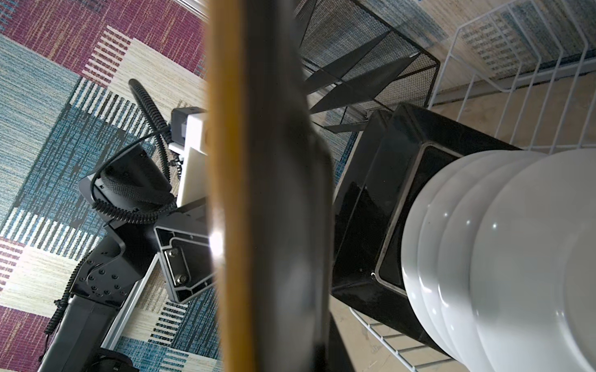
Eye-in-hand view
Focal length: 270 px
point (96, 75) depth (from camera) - 66.8 cm
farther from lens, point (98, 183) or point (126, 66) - Point (126, 66)
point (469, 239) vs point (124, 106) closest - Point (469, 239)
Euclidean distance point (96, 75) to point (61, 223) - 35.2 cm
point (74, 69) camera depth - 65.1 cm
